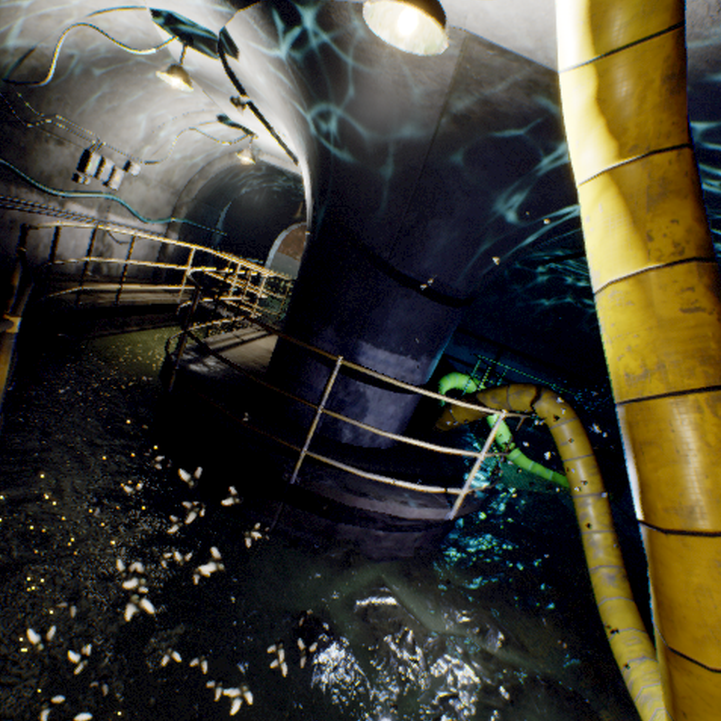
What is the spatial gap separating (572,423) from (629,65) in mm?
5267

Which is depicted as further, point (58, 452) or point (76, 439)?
point (76, 439)

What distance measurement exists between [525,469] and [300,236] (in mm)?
24837

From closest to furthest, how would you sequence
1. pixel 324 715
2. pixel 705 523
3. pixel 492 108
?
pixel 705 523
pixel 324 715
pixel 492 108

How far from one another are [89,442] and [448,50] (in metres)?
5.38

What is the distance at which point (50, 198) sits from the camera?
314 inches

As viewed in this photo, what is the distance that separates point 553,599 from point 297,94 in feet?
21.2

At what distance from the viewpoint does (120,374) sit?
7.94 metres

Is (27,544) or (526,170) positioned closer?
(27,544)

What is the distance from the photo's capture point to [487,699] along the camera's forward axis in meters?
3.84

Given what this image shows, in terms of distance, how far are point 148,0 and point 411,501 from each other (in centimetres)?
589

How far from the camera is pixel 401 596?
15.8 ft

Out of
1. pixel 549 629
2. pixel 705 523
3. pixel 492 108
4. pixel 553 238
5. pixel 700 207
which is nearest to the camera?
pixel 705 523

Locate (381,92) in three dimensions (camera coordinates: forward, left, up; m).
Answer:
(4.53, -0.17, 2.36)

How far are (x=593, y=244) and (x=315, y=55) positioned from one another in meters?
3.65

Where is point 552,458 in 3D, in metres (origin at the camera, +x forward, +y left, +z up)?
(13.21, -5.08, -2.68)

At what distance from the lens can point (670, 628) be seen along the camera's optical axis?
194 centimetres

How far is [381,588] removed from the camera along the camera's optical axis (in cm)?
464

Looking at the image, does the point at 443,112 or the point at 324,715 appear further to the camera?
the point at 443,112

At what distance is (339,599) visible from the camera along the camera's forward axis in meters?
4.39

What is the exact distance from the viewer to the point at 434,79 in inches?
167

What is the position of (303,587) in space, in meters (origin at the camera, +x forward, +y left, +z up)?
(4.40, 0.55, -2.16)

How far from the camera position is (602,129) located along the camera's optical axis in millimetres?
2064
